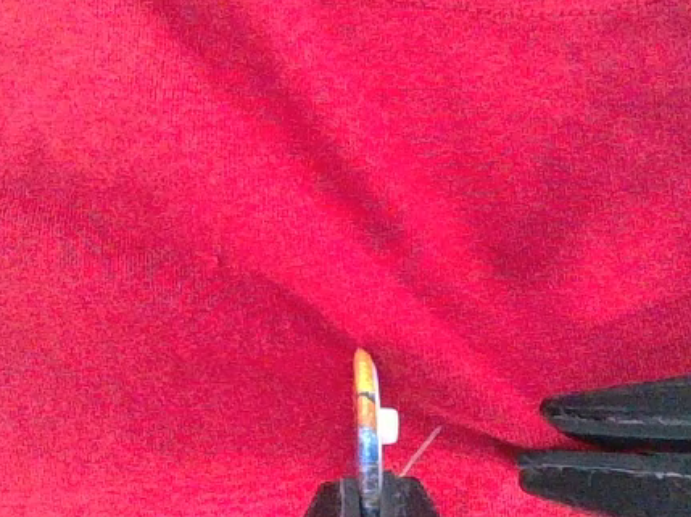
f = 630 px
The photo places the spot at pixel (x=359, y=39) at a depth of 12.7 centimetres.
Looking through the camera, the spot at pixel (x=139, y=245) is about 12.9 centimetres away.
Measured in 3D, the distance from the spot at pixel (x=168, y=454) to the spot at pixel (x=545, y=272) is 8.3 centimetres.
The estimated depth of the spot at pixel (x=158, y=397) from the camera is 12.7 centimetres.
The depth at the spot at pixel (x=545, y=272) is 12.2 centimetres.
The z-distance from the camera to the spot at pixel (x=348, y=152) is 12.6 centimetres.
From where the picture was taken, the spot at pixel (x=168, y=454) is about 12.6 centimetres away.
